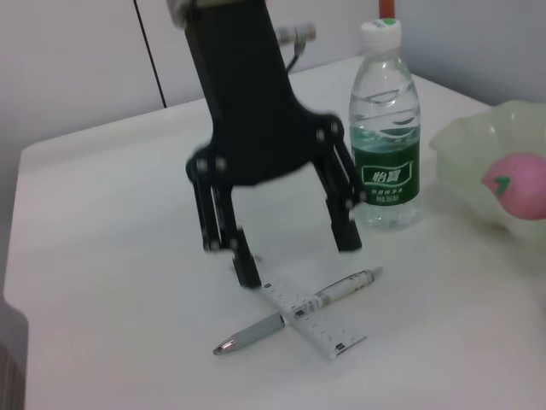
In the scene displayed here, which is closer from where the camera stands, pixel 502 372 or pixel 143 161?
pixel 502 372

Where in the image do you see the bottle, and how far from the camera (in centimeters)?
(386, 145), 43.2 centimeters

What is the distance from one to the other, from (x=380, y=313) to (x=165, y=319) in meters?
0.17

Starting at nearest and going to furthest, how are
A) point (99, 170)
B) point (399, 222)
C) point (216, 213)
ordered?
point (216, 213) → point (399, 222) → point (99, 170)

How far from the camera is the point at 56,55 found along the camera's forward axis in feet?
2.53

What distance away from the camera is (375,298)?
0.41m

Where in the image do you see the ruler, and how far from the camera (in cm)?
[328, 334], 36.8 cm

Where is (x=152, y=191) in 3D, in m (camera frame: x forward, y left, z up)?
(0.612, 0.150, 0.017)

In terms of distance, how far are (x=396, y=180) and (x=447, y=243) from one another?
0.231 feet

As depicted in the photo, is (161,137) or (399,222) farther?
(161,137)

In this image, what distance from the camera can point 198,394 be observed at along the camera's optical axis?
13.81 inches

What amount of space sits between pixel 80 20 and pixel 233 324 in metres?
0.57

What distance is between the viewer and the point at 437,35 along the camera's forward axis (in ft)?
2.63

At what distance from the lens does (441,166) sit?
459 mm

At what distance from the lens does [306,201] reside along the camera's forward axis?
0.55 metres

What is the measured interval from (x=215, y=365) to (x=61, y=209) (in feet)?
1.09

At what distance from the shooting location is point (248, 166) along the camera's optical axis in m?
0.30

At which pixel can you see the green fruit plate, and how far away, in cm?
(465, 149), 51.2 cm

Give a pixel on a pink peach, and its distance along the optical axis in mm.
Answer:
(516,183), 424 mm

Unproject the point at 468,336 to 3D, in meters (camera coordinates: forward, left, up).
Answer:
(0.361, -0.131, -0.090)

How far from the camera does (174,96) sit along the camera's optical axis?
86.6cm
